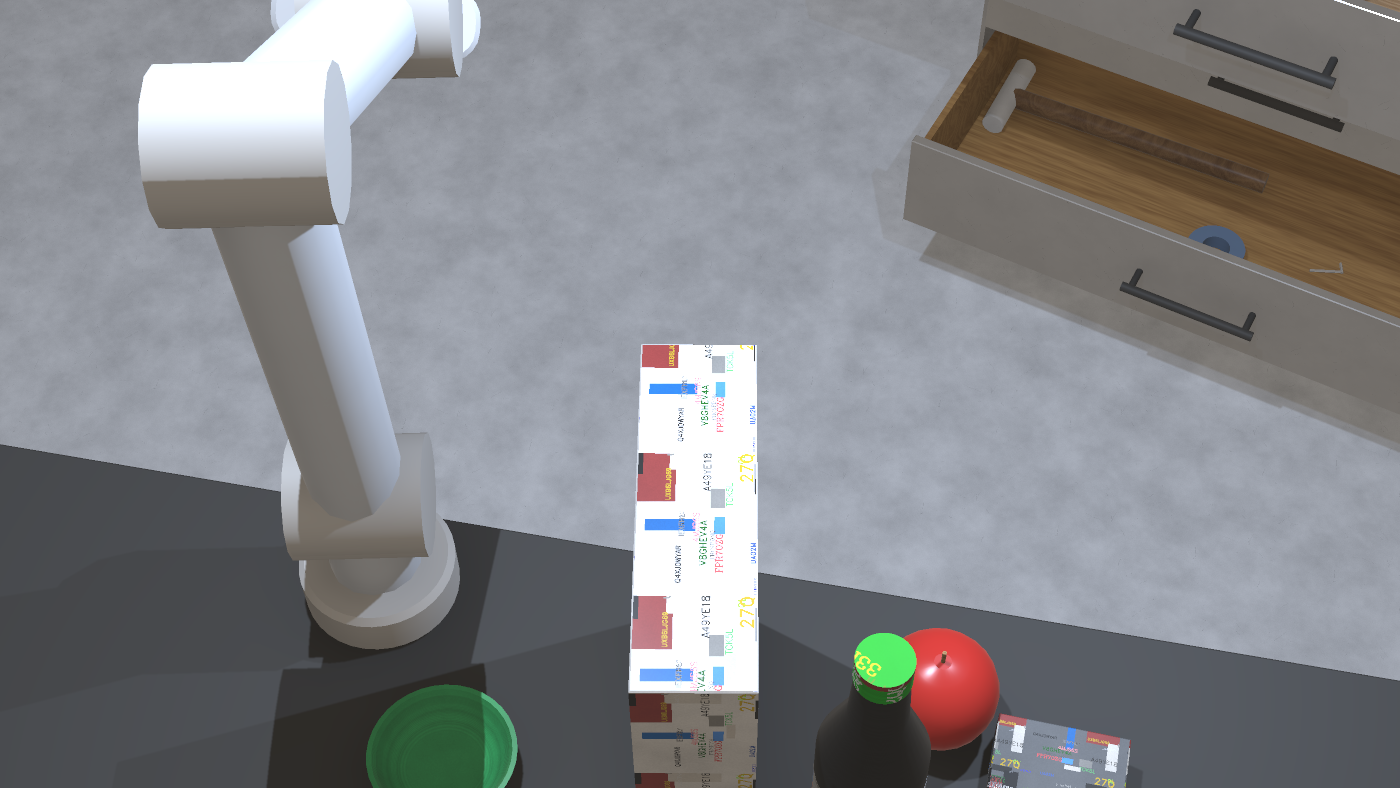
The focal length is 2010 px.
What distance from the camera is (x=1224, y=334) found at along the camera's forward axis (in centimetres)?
224.8

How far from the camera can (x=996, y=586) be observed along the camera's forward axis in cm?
225.0

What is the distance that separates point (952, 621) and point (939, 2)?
1.72 metres

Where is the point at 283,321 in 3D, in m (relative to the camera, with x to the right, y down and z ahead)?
(-0.201, -0.035, 0.970)

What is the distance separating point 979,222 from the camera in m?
2.31

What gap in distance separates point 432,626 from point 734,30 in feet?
5.54

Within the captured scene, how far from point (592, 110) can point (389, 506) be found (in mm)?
1609

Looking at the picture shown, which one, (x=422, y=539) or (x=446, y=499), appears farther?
(x=446, y=499)

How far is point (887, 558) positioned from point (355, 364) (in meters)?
1.32

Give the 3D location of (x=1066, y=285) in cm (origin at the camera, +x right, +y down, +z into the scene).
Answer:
(45.7, -13.5, 250.8)

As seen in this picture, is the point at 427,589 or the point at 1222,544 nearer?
the point at 427,589

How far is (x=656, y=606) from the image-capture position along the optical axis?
3.070ft

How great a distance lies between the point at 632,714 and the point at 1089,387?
157.6 centimetres

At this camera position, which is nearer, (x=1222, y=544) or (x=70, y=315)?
(x=1222, y=544)

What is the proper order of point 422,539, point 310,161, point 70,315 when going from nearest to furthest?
1. point 310,161
2. point 422,539
3. point 70,315

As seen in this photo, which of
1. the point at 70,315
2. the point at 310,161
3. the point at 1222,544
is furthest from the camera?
the point at 70,315

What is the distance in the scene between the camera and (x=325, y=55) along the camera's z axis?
93.9 cm

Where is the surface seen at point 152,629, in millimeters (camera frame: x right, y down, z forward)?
(-340, 146, 1248)

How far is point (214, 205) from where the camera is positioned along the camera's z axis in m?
0.87

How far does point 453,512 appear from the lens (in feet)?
7.59

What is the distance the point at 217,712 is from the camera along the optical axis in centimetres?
121.3

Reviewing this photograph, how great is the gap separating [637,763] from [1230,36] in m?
1.17

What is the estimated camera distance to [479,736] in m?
1.20
